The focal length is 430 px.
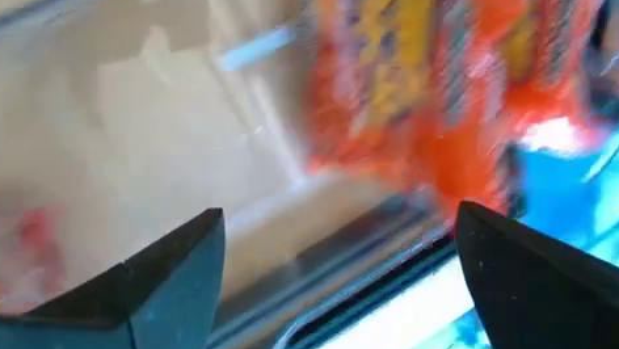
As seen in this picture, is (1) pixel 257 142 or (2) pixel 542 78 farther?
(1) pixel 257 142

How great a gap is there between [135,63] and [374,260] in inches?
7.95

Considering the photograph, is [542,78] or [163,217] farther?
[163,217]

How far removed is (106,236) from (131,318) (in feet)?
0.61

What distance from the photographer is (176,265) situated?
73mm

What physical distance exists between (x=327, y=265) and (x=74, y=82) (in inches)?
7.65

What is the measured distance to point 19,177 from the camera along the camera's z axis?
0.19 metres

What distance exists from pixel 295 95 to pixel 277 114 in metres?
0.01

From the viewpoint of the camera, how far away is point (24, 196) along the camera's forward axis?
0.20 metres

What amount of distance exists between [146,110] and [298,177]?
98 millimetres

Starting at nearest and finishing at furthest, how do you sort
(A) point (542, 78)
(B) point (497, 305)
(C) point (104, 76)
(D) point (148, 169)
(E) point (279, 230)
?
(B) point (497, 305), (A) point (542, 78), (C) point (104, 76), (D) point (148, 169), (E) point (279, 230)

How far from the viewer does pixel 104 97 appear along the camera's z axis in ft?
0.64

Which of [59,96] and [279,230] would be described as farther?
[279,230]

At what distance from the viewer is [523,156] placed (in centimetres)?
32.1

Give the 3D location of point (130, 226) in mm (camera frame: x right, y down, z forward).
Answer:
(-97, 28, 226)

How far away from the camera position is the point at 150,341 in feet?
0.21

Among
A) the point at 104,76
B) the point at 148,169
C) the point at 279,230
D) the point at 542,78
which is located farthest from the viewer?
the point at 279,230

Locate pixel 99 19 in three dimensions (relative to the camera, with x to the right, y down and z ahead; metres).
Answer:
(-0.093, -0.068, 0.180)

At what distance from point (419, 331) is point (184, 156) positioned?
0.23m

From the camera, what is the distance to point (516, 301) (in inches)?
3.13

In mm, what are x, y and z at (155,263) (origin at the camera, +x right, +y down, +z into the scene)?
(-27, 15, 74)

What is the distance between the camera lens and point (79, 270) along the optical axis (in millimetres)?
222

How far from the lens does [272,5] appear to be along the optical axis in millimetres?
209
